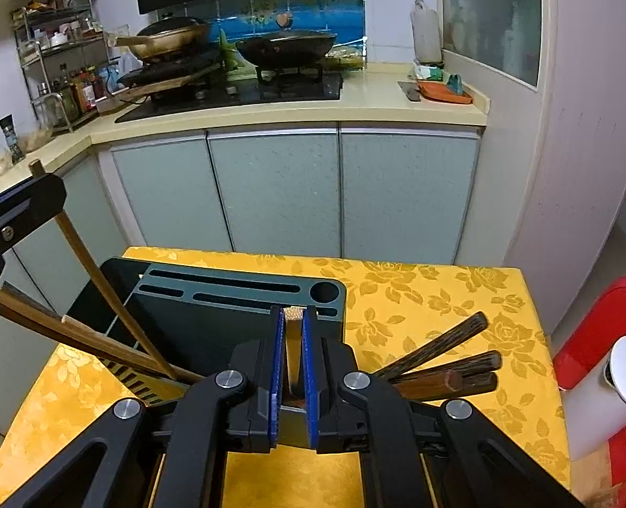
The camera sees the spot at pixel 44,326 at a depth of 5.7 inches.
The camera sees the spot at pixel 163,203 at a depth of 39.2 inches.
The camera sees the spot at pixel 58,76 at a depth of 33.7 inches.
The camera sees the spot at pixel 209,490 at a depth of 1.9 inches.
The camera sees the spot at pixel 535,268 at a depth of 26.1 inches.
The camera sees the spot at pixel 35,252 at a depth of 26.3 inches.
